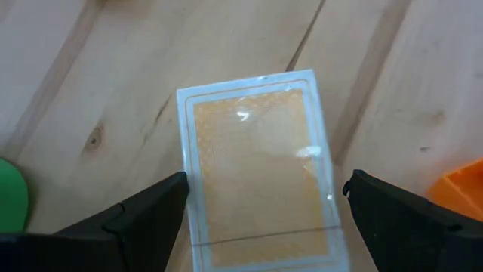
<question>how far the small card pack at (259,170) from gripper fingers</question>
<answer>around 0.5 cm</answer>
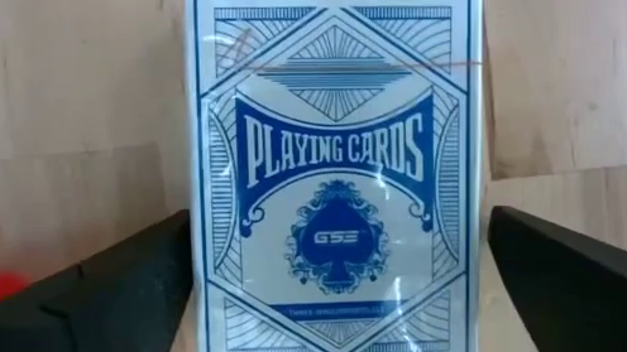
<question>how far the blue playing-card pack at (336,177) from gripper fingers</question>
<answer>around 3.0 cm</answer>
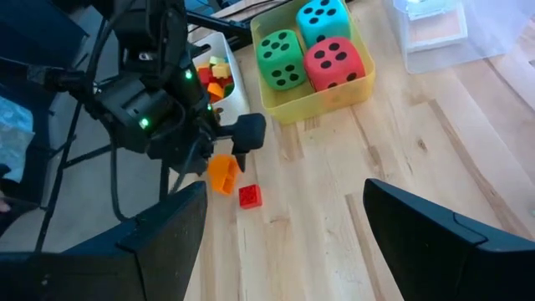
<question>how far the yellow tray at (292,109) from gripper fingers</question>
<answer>around 36.6 cm</answer>
